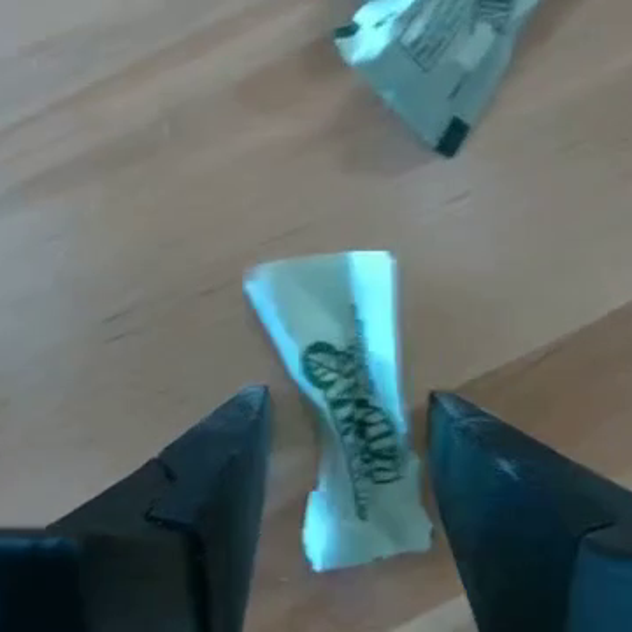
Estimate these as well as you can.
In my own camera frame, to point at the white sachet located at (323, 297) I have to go up.
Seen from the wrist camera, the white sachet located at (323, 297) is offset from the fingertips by 0.006 meters to the left.
